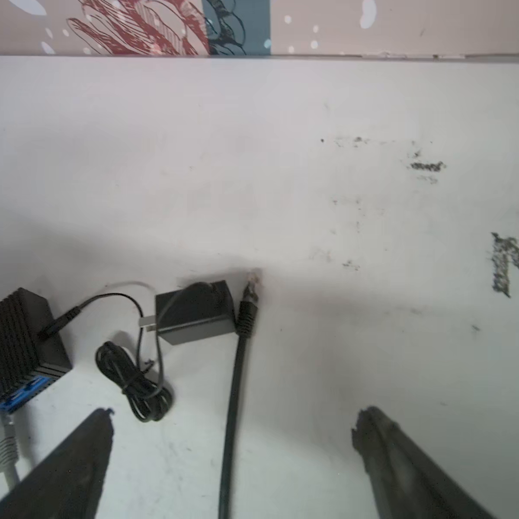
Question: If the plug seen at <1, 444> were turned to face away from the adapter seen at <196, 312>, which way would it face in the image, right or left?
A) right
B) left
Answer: B

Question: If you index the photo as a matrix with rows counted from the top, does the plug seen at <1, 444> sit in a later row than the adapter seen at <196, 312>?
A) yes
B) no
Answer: A

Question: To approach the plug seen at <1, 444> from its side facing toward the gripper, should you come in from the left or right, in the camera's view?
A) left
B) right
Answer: B

